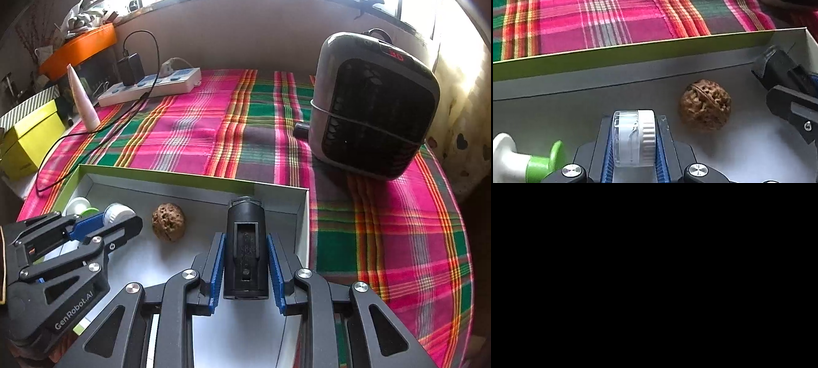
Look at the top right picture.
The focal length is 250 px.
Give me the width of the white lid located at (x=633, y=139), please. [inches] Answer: 0.8 in
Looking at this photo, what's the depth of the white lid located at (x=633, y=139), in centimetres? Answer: 9.9 cm
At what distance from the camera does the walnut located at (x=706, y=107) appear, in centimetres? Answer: 12.2 cm
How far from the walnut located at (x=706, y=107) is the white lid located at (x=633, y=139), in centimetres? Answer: 4.5 cm
